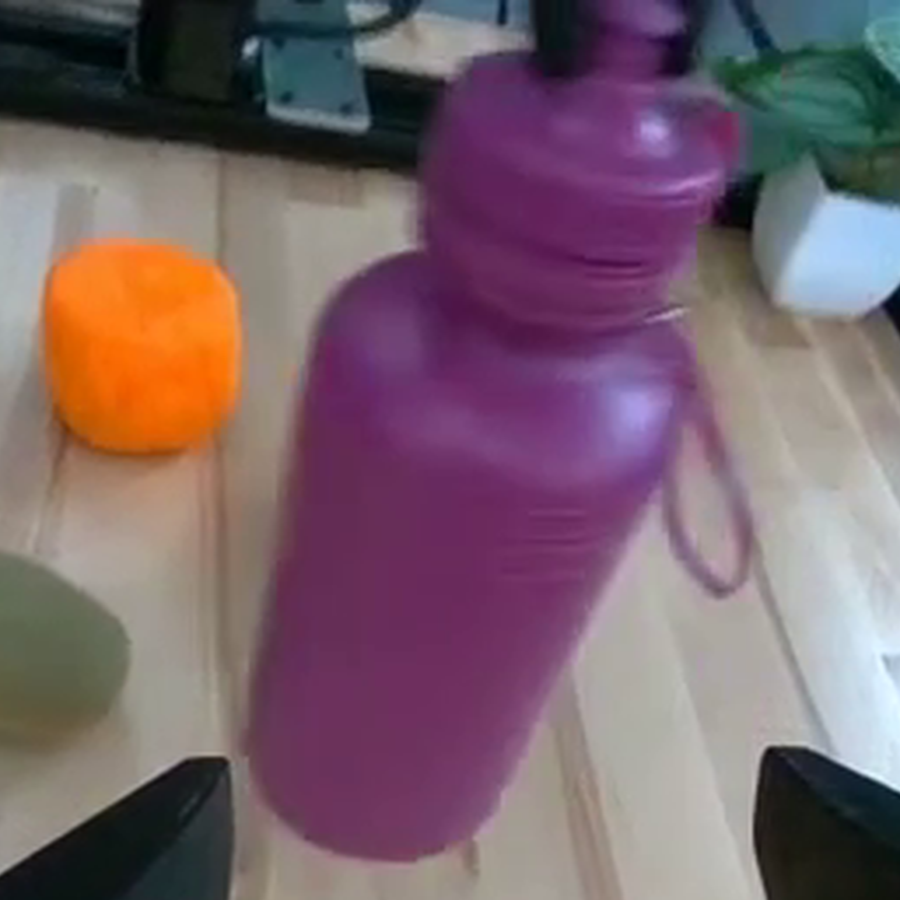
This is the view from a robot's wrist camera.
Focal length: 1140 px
**Question:** Seen from the wrist camera, is moving the bottle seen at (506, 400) toward the green kiwi a move to the right or to the left?
**Answer:** left

**Question:** Picture-wise, does getting the bottle to the green kiwi require moving it down or up?
**Answer:** down

**Question:** Which way, closer to the camera or farther from it, must the green kiwi be carried to arrive at the bottle?
**Answer:** closer

**Question:** Along the horizontal axis of the image, is the bottle left or right of the orange fruit seen at (141, 299)?
**Answer:** right

**Question:** Is the orange fruit seen at (141, 299) slimmer than 0.09 m? Reply YES or NO.
**Answer:** YES

**Question:** Seen from the camera, does the bottle have to move closer or farther to get over to the orange fruit seen at (141, 299)?
**Answer:** farther

**Question:** To get the green kiwi to the orange fruit seen at (141, 299), which way does it have to go in the frame: down or up?
**Answer:** up

